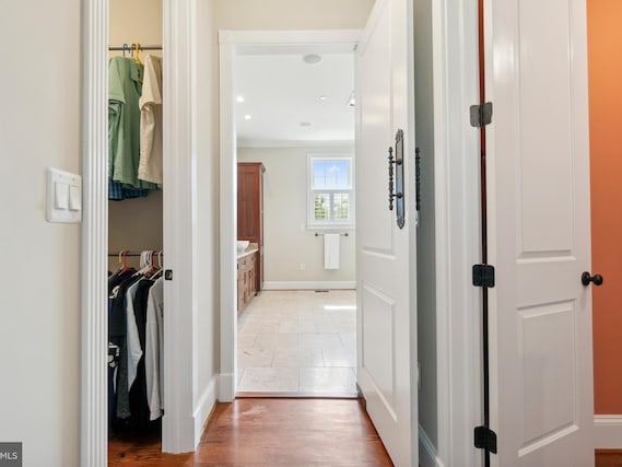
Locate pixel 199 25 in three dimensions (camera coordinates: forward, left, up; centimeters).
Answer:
(184, 62, 115)

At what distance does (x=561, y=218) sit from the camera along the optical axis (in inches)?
56.2

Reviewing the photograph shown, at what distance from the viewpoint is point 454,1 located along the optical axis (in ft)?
4.38

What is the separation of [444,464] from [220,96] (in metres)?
2.26

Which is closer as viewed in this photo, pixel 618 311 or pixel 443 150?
pixel 443 150

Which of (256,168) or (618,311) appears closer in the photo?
(618,311)

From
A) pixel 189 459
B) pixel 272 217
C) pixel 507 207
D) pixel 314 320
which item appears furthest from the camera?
pixel 272 217

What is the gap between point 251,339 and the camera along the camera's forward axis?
131 inches

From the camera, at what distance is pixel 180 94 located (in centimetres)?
161

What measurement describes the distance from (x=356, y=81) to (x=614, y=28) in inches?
51.5

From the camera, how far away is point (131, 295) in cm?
163

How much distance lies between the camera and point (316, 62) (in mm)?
3527

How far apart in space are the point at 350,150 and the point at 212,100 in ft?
15.9

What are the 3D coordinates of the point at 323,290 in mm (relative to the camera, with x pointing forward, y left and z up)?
(6439, -216, -1083)

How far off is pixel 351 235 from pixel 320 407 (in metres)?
4.71

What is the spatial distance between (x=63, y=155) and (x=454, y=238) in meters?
1.27

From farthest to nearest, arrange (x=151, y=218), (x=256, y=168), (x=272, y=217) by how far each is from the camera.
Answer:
1. (x=272, y=217)
2. (x=256, y=168)
3. (x=151, y=218)

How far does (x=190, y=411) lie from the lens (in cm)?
161

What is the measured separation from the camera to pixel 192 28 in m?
1.67

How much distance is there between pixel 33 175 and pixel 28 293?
23 centimetres

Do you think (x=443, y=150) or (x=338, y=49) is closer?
(x=443, y=150)

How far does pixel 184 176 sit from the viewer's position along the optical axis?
162cm

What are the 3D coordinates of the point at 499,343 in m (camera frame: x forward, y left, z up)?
(1.28, -0.69, -0.41)
